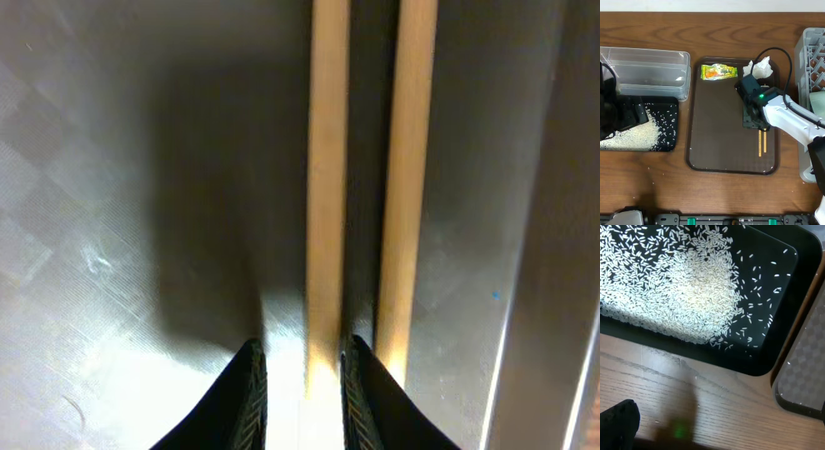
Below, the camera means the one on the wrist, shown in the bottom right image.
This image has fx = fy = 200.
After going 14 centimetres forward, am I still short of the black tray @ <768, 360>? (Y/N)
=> Y.
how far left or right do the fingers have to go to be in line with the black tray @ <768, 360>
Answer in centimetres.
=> right by 5.6
